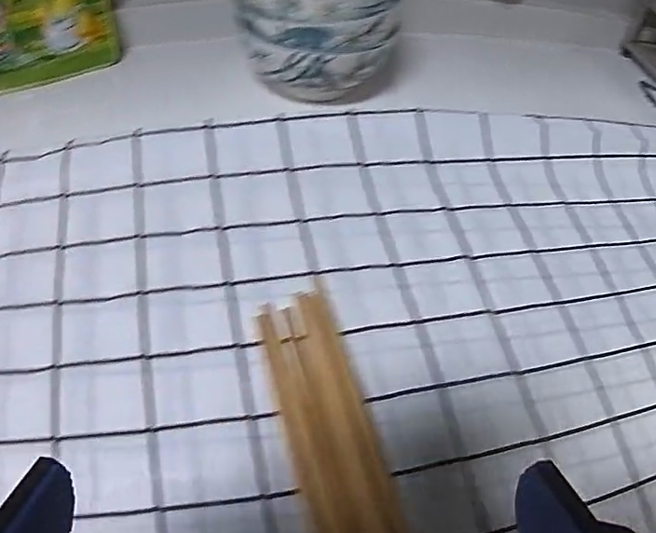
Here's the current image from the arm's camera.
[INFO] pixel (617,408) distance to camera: 0.280 meters
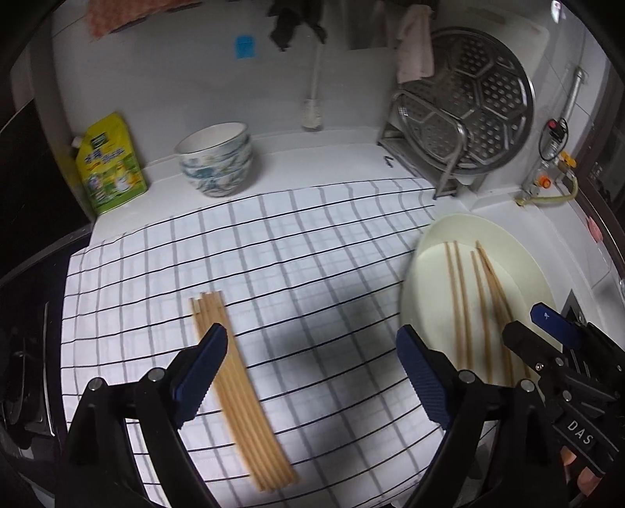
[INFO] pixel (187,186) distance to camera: 0.385 meters
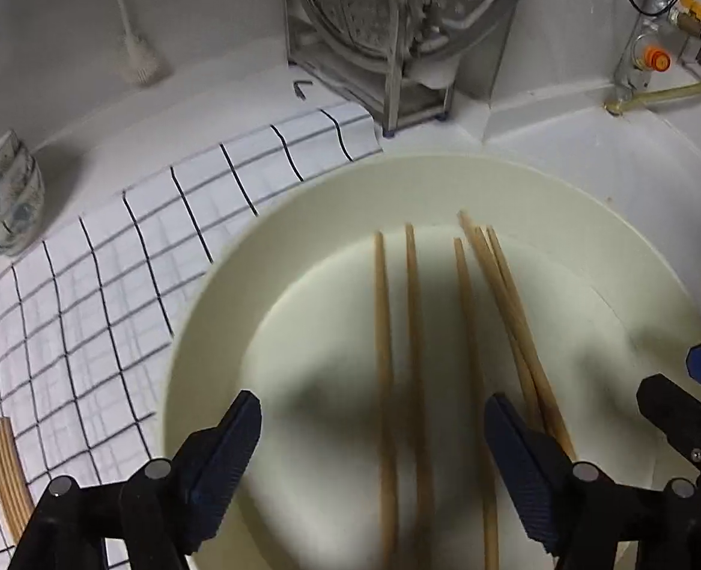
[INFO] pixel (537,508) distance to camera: 0.064 meters
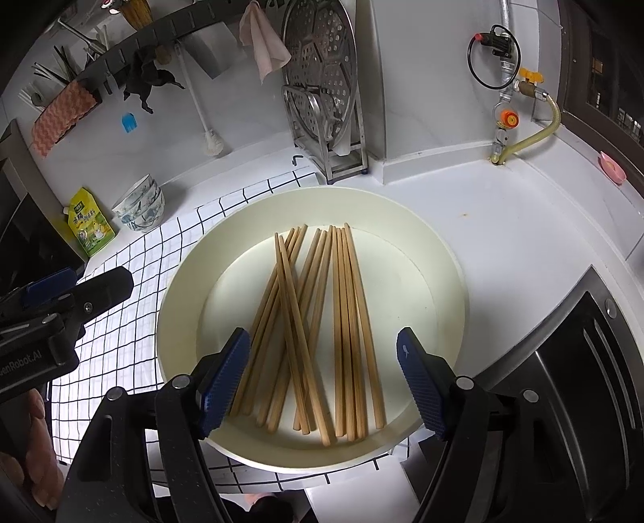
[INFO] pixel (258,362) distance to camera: 0.225 meters
